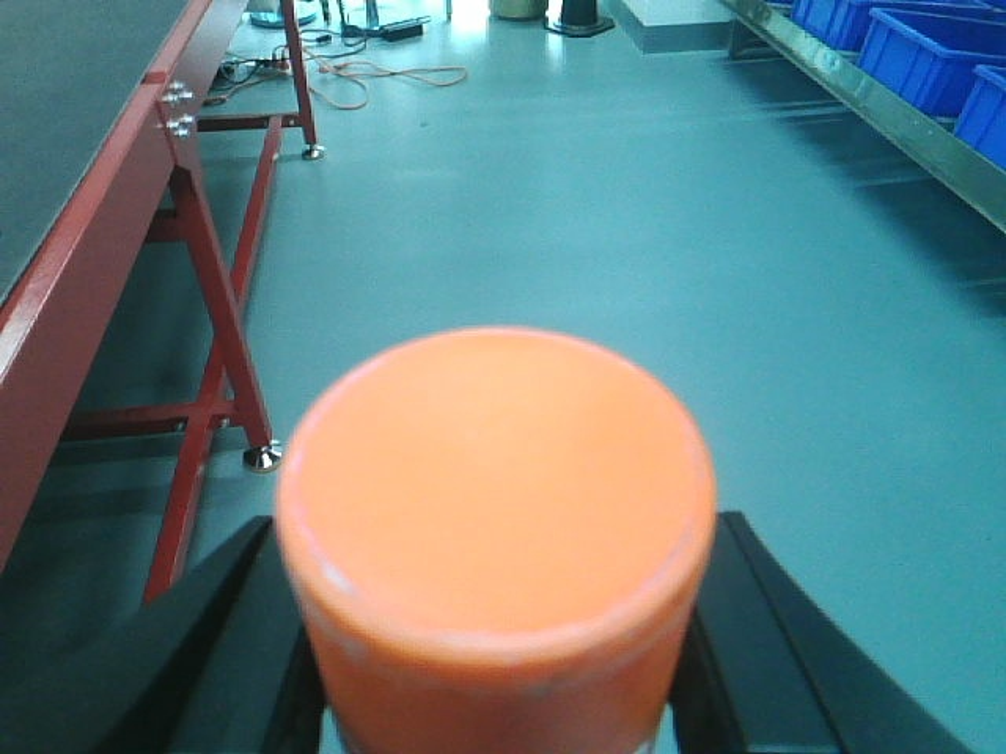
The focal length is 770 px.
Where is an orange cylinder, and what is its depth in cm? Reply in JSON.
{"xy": [495, 473], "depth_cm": 8.7}
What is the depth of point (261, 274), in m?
2.102
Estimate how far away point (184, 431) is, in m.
1.510
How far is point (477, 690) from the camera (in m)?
0.074
